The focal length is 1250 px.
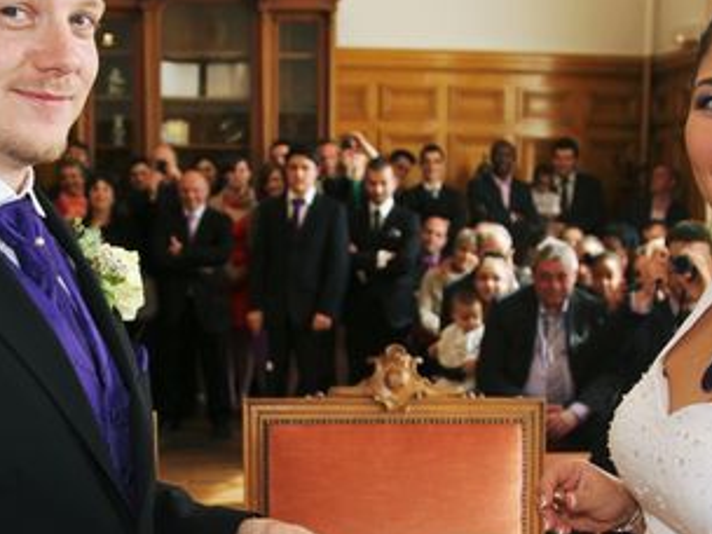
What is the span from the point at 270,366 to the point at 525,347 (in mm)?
2710

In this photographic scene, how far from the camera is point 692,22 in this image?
380 inches

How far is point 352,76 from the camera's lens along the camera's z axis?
34.0ft

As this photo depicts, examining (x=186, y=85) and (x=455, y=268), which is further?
(x=186, y=85)

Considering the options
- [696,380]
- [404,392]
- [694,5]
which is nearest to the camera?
[696,380]

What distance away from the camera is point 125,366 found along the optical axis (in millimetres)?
1326

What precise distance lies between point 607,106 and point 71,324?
9.71 m

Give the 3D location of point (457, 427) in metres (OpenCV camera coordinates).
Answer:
(0.20, 0.32, 2.47)

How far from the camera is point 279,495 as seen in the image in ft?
7.91

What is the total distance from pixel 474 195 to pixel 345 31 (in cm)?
207

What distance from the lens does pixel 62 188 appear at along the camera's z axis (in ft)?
26.1

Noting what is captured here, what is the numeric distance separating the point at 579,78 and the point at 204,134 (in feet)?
10.3

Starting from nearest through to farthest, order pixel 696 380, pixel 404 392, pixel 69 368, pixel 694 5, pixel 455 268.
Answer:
pixel 69 368
pixel 696 380
pixel 404 392
pixel 455 268
pixel 694 5

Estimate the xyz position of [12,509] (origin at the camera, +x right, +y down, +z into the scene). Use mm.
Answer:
(-314, 221, 1119)

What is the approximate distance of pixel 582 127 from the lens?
10608 millimetres

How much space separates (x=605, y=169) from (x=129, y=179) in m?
4.19

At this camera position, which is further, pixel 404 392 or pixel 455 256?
pixel 455 256

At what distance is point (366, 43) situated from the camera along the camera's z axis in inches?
409

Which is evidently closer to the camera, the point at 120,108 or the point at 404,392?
the point at 404,392

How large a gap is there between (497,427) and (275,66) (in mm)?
7591

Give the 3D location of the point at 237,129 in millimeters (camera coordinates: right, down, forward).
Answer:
(-933, -1071, 9899)

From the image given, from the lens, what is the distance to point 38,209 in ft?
4.44

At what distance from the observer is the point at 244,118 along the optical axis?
32.4 feet
